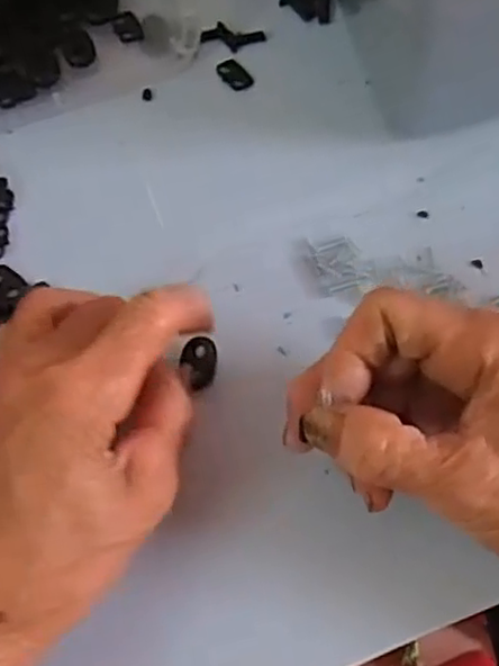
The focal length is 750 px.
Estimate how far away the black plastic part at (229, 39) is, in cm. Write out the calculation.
Opposite edges: (206, 29), (265, 41)
Physical size ≈ 2.9 cm
Size in the image = sqrt((265 - 206)^2 + (41 - 29)^2) = 60 px
Depth = focal length * physical size / size in the image = 750 * 2.9 / 60 = 36.2 cm
